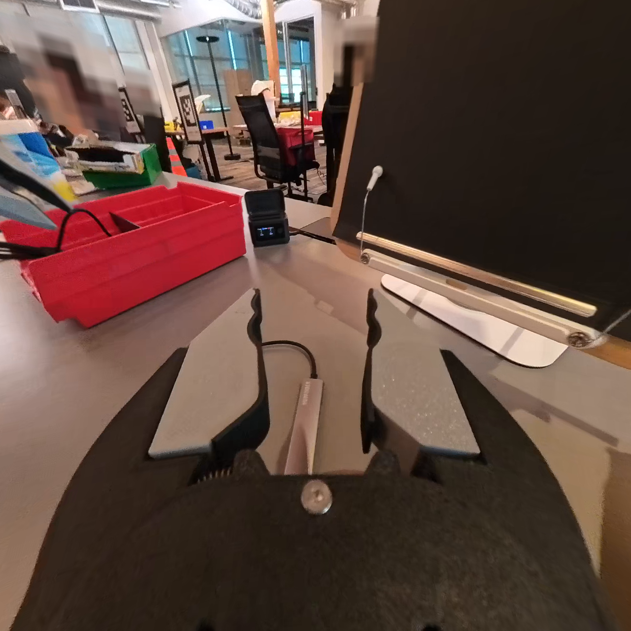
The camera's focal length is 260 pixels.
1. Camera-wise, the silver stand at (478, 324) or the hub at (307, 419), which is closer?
Between the silver stand at (478, 324) and the hub at (307, 419), the one that comes first in depth is the hub.
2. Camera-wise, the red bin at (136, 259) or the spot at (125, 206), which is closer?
Between the red bin at (136, 259) and the spot at (125, 206), the one that comes first in depth is the red bin at (136, 259).
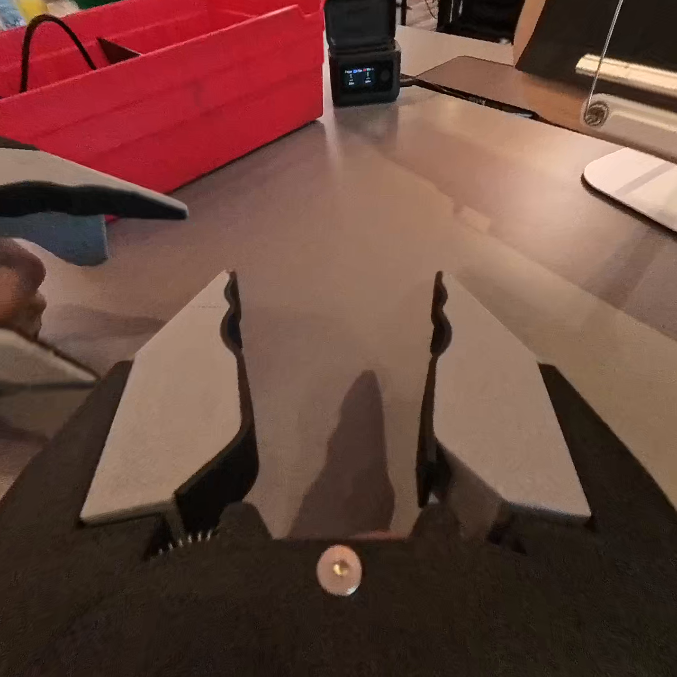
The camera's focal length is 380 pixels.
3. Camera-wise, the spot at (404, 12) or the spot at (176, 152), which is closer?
Between the spot at (404, 12) and the spot at (176, 152), the one that comes first in depth is the spot at (176, 152).
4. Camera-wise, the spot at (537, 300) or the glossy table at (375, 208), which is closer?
Between the spot at (537, 300) and the glossy table at (375, 208), the one that comes first in depth is the spot at (537, 300).
